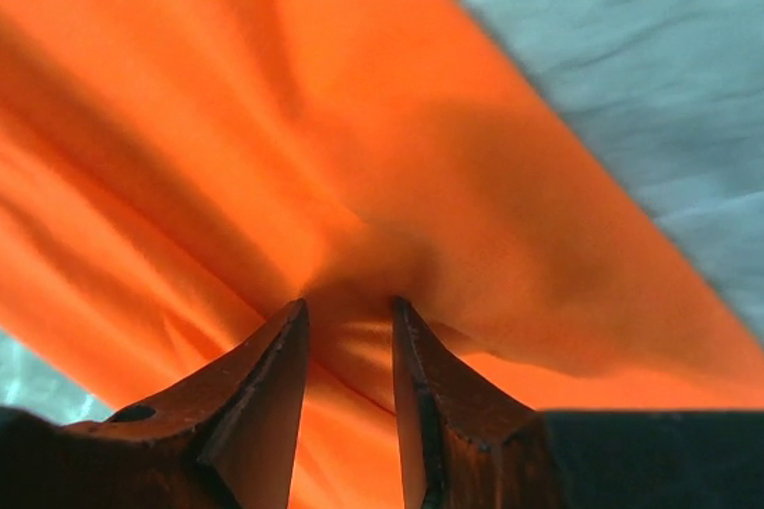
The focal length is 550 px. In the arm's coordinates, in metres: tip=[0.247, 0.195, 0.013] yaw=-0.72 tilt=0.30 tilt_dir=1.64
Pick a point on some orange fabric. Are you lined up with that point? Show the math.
Orange fabric: at (186, 122)
Spot straight below the gripper: (348, 314)
Gap right in the picture ≈ -0.037 m
Gap up in the picture ≈ 0.053 m
Picture right, in the arm's axes = (cos(yaw), sin(yaw)) = (cos(-0.72), sin(-0.72)) = (0.752, -0.659)
Picture up, in the arm's axes = (-sin(yaw), cos(yaw)) = (0.659, 0.752)
Move = gap right × picture right + gap up × picture up = -0.037 × (0.752, -0.659) + 0.053 × (0.659, 0.752) = (0.007, 0.064) m
New position = tip + move = (0.247, 0.195) + (0.007, 0.064) = (0.254, 0.259) m
Distance to move = √(0.007² + 0.064²) = 0.064 m
Lined up (within 0.02 m)? 0.064 ≥ 0.02, so no
